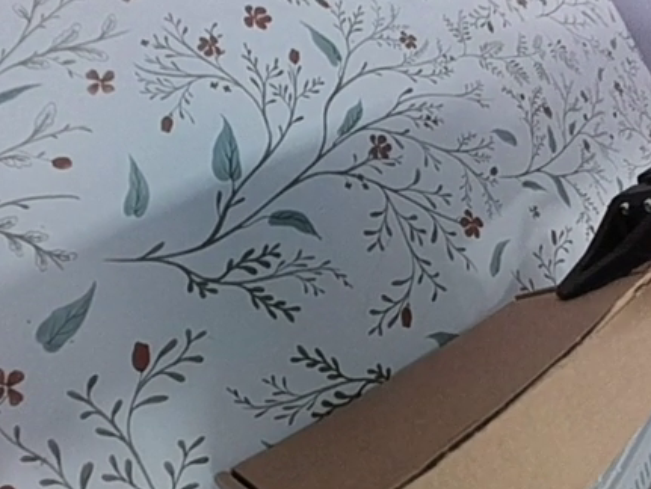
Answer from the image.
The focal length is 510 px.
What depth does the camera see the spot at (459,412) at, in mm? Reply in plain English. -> Looking through the camera, the spot at (459,412) is about 147 mm away.
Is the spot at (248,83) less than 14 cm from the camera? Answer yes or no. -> No
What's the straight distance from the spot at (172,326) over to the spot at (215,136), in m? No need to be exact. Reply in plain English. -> A straight line from the spot at (172,326) to the spot at (215,136) would be 0.09 m long.
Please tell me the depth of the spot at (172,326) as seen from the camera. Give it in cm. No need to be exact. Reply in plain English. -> The spot at (172,326) has a depth from the camera of 20 cm.
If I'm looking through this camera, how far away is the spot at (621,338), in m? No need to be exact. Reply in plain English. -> The estimated depth of the spot at (621,338) from the camera is 0.17 m.
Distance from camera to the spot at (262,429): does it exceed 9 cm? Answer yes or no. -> Yes
